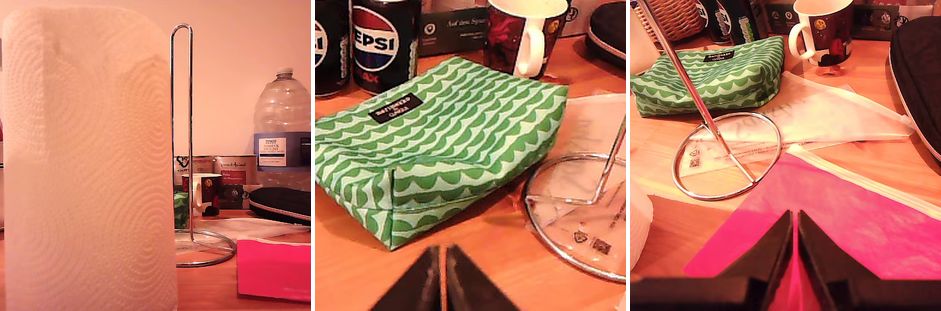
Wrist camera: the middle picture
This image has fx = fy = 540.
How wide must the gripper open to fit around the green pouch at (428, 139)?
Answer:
about 219 mm
